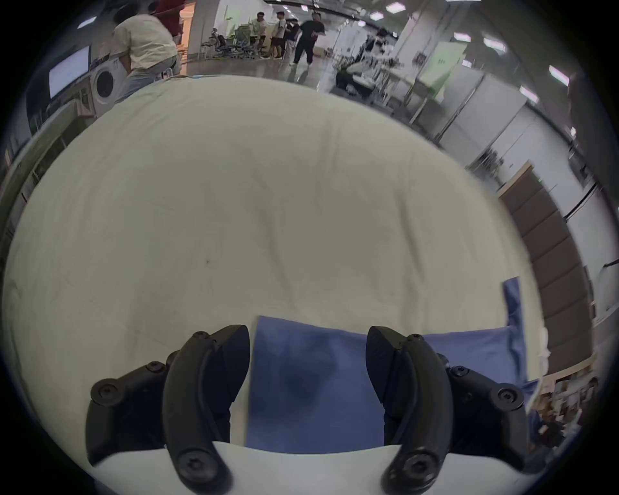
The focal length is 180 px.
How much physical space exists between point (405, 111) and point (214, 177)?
4.94m

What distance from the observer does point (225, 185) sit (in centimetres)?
17.1

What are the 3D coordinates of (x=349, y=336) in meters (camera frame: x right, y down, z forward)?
(0.031, 0.068, 0.129)

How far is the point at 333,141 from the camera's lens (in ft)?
0.91

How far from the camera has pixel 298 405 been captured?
9.5 centimetres

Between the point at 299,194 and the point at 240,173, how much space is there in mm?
72

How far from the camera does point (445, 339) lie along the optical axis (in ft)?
0.49

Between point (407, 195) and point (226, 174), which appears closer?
point (226, 174)

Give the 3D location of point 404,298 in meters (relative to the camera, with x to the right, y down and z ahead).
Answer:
(0.093, 0.049, 0.160)

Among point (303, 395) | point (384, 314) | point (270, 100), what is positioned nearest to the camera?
point (303, 395)

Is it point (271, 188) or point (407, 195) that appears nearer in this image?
point (271, 188)

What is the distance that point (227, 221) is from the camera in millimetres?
152

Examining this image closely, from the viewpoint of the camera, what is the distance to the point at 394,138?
15.87 inches

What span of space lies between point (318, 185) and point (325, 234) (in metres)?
0.07

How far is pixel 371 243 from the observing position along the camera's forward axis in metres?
0.18

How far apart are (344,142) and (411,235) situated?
20.0cm

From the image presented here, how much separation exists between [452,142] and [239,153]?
3.39 metres

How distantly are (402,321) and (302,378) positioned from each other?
10.1cm

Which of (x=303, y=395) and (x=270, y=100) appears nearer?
(x=303, y=395)

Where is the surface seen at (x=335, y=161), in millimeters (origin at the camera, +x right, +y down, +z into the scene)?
(38, -124, 243)

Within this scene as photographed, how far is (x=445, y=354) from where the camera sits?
0.455 ft

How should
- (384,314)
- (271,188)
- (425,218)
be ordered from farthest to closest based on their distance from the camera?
(425,218), (271,188), (384,314)

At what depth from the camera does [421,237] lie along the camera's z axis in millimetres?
215
